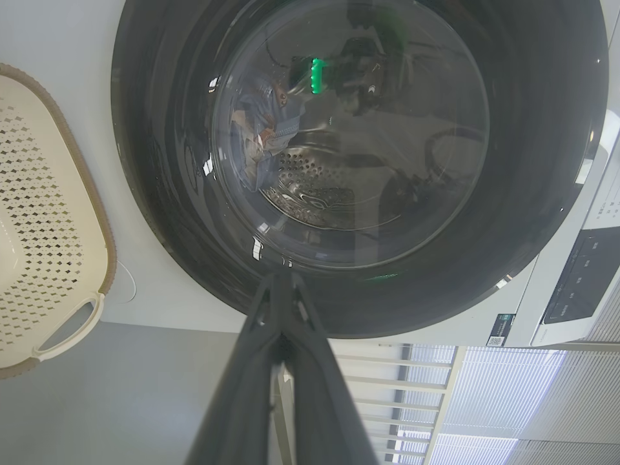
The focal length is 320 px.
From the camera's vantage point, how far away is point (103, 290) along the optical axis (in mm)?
396

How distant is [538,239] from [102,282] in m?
0.503

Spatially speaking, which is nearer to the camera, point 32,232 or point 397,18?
point 397,18

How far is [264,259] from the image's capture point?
400 millimetres

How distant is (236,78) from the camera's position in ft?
1.061

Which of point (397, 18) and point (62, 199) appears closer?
point (397, 18)

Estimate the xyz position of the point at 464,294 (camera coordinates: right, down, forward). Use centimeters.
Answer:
(17.2, 6.9, 36.4)

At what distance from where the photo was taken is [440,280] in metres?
0.369

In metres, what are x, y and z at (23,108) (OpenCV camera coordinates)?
(-0.309, -0.135, 0.309)

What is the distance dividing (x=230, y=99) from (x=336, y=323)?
0.969 ft

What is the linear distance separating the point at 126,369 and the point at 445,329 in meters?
0.609

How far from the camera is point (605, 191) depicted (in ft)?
1.078

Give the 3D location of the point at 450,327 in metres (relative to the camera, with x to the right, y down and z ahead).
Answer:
(0.190, 0.128, 0.441)

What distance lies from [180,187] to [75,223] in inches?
6.94

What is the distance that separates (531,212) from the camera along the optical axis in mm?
304

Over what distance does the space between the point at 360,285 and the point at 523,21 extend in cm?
29.5

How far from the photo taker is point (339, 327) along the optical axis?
1.342 feet

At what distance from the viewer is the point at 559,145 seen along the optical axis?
271 millimetres

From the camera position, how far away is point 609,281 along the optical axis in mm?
395

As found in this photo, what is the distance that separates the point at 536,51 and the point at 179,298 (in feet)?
1.636
